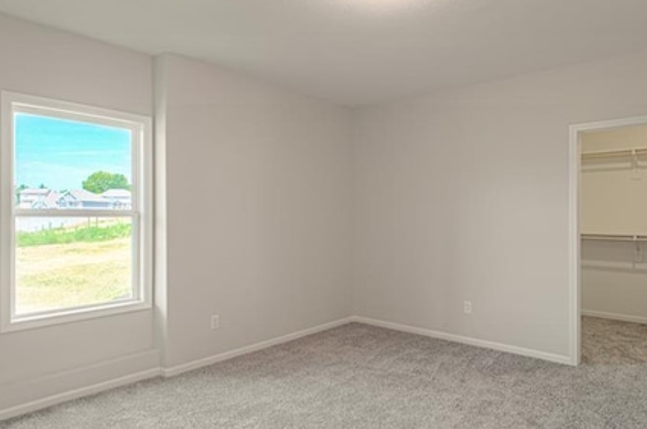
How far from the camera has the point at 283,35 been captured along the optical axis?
139 inches

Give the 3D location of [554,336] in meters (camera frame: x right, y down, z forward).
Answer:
(2.12, 1.12, 4.09)

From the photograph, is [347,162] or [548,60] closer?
[548,60]

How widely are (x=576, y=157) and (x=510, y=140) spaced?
2.11ft

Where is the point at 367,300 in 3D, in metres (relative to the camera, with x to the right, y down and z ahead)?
(0.56, 1.05, 5.70)

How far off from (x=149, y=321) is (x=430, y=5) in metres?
3.32

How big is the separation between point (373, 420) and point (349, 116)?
3781 mm

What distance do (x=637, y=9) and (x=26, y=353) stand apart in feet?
15.4

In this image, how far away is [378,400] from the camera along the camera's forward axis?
10.9 ft

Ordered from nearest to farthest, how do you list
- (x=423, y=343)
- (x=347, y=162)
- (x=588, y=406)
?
(x=588, y=406), (x=423, y=343), (x=347, y=162)

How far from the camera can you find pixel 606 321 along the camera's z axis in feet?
17.8

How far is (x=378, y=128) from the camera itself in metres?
5.56

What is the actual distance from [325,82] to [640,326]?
4570 millimetres

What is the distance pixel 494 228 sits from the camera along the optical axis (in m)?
4.52

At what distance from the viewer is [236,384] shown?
377 cm

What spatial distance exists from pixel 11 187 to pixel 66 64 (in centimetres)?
98

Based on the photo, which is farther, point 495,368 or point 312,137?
point 312,137

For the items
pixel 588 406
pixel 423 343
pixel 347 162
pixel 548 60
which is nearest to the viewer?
pixel 588 406

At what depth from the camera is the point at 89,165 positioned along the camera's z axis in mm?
3821

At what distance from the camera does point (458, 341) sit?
478 centimetres

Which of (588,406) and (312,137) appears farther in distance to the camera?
(312,137)

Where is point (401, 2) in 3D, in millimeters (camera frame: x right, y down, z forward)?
(501, -1351, 2900)

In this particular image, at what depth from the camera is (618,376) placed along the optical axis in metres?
3.61
